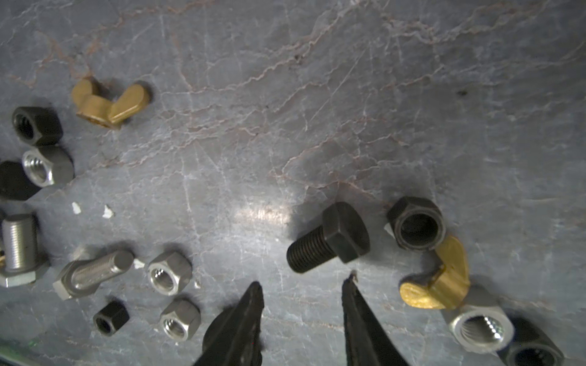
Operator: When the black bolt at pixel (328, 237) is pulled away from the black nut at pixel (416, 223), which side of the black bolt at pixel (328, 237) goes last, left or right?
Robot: right
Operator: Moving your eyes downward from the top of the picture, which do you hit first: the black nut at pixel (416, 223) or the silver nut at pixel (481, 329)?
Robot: the black nut
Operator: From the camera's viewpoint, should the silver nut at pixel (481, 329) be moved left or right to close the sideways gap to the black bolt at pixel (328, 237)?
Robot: left
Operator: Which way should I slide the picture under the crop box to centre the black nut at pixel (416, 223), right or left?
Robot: left
